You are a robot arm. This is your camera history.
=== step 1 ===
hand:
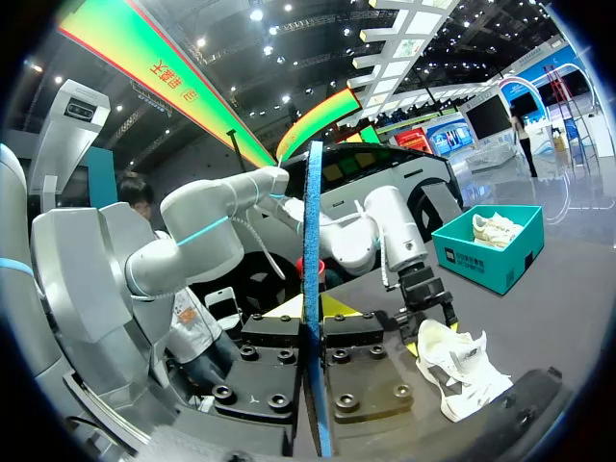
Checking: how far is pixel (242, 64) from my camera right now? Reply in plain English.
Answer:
4.13 meters.
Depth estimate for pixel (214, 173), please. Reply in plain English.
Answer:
Depth: 5.99 meters.
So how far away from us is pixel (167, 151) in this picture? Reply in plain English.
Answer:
5.40 meters from the camera.
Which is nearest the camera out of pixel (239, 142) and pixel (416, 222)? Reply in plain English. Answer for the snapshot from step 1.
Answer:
Pixel (416, 222), I think.
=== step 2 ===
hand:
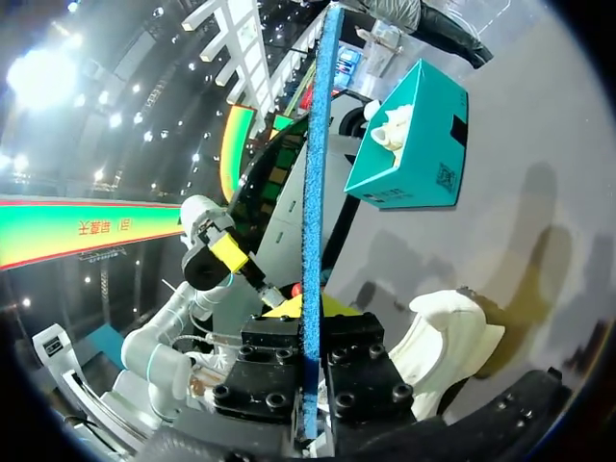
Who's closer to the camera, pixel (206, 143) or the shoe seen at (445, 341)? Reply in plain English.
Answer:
The shoe seen at (445, 341) is nearer the lens.
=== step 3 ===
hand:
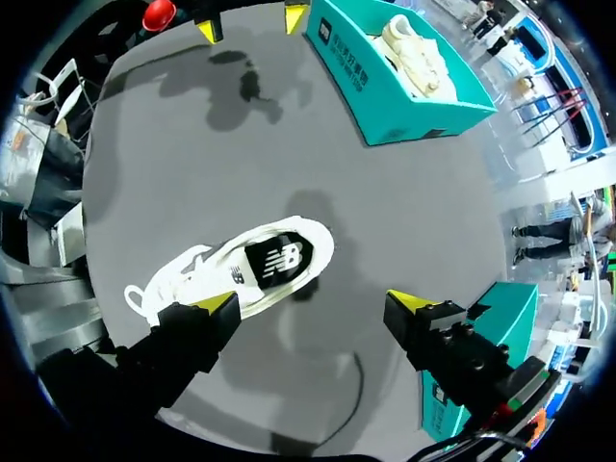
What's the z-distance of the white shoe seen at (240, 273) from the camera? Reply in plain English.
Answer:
Depth: 0.19 meters.
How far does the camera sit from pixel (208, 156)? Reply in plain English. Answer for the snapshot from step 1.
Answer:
That's 5.88 meters.
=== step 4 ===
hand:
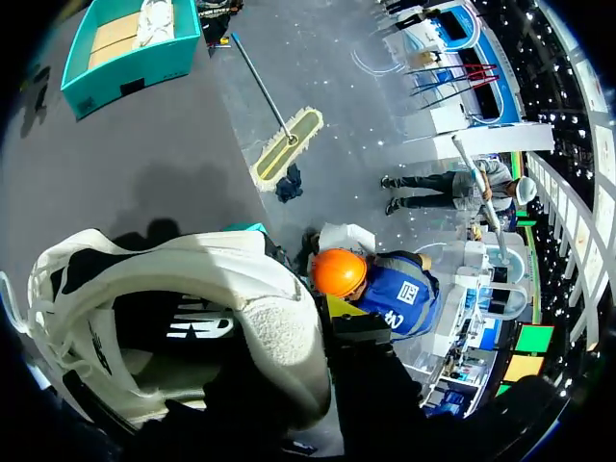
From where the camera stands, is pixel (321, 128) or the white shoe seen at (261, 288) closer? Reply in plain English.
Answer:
The white shoe seen at (261, 288) is closer to the camera.
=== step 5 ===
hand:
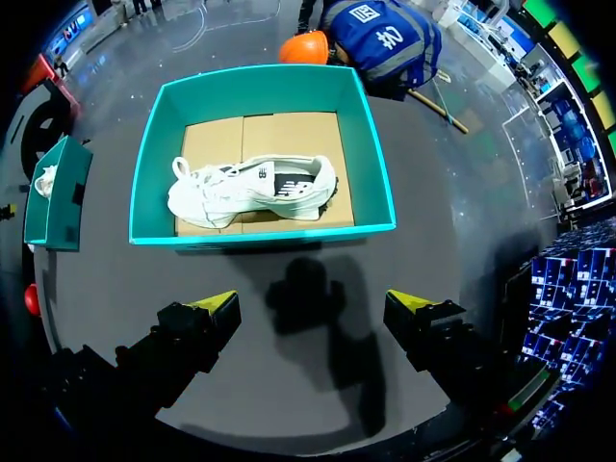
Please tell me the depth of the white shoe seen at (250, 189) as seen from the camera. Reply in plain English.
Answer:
About 0.26 meters.
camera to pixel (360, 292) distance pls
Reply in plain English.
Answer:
The depth is 0.37 meters.
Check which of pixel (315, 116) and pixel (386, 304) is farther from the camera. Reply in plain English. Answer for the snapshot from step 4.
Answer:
Pixel (315, 116) is deeper.
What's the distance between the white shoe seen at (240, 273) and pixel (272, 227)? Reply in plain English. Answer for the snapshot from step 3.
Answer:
My estimate is 0.06 meters.
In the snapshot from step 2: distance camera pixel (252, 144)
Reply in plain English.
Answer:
Depth: 6.18 meters.
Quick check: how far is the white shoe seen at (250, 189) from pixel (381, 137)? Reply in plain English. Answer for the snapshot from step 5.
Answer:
0.34 meters or so.
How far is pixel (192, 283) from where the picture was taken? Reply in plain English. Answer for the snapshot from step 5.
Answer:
Estimated at 0.33 meters.
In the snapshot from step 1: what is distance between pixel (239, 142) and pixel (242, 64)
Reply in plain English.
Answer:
Looks like 2.75 meters.
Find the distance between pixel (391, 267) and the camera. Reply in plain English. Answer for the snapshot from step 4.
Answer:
Its depth is about 0.80 meters.
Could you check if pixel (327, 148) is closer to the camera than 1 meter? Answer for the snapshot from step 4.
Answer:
no
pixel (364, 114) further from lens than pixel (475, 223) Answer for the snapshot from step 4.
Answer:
no
